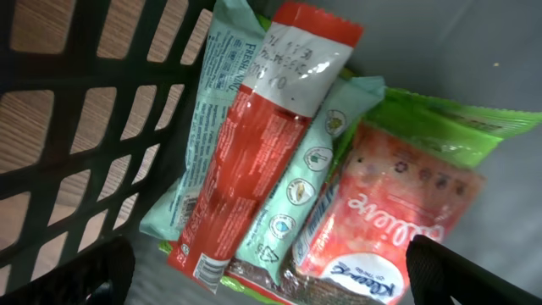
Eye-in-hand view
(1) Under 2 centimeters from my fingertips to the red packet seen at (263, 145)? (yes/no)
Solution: No
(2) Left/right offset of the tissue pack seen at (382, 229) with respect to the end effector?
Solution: 4.9 centimeters right
